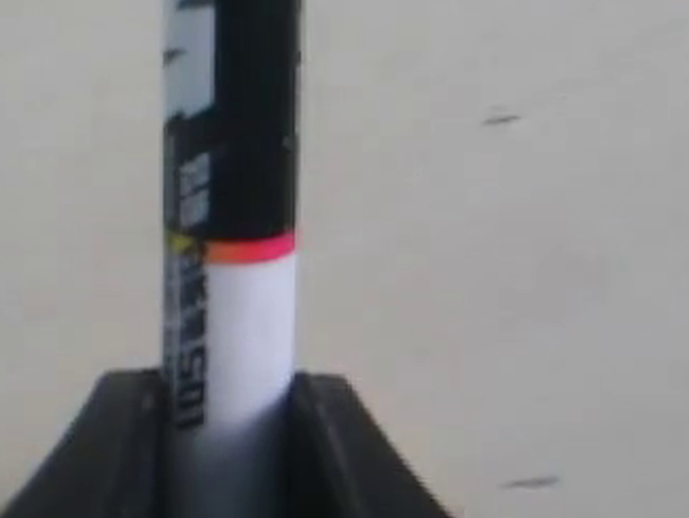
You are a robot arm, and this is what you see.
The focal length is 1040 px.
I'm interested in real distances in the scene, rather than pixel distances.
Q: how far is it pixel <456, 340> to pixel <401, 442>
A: 0.034 m
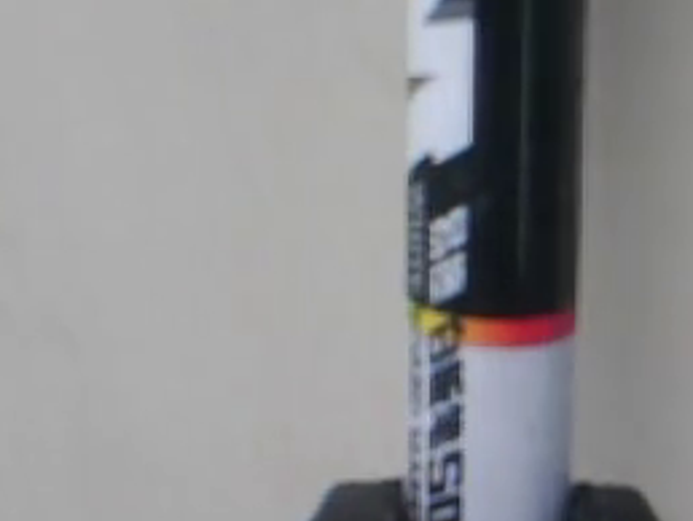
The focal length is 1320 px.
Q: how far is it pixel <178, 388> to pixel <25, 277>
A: 0.025 m
